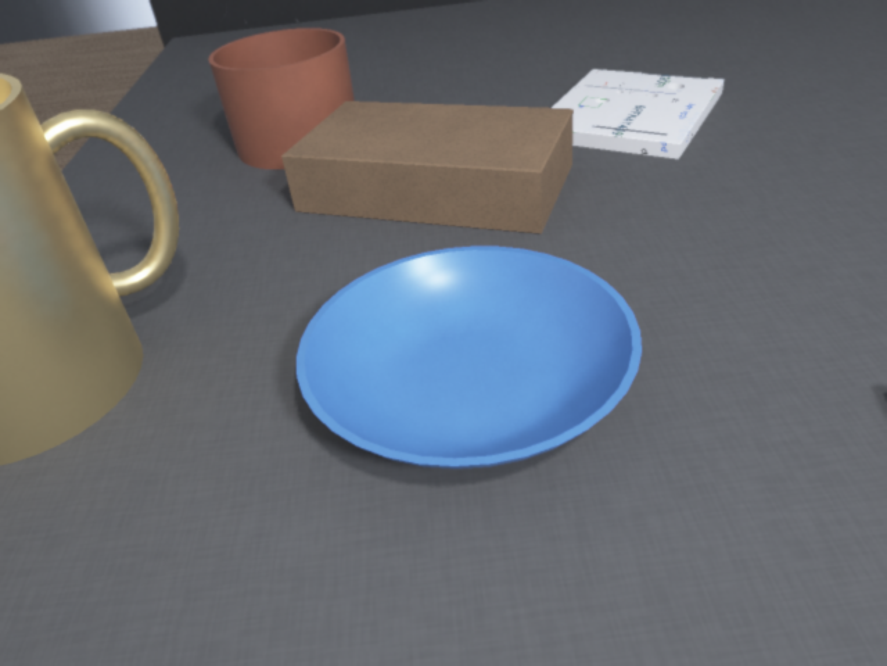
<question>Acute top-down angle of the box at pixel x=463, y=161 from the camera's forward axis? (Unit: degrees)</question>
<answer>67</answer>
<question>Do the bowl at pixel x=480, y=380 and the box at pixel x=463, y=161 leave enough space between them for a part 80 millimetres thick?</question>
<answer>no</answer>
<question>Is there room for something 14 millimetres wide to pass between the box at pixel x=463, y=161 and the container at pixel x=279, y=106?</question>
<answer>no</answer>
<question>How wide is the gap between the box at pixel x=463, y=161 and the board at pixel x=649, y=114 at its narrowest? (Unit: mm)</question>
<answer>28</answer>
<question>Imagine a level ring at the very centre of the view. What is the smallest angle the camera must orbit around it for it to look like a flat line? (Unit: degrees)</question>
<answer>38</answer>
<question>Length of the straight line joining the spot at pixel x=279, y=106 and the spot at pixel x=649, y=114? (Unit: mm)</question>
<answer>225</answer>
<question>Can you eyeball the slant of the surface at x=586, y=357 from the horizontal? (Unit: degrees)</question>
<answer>35</answer>
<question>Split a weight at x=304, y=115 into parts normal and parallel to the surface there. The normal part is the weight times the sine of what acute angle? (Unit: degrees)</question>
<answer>1</answer>
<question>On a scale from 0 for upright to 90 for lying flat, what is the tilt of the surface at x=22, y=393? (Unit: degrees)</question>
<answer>0</answer>
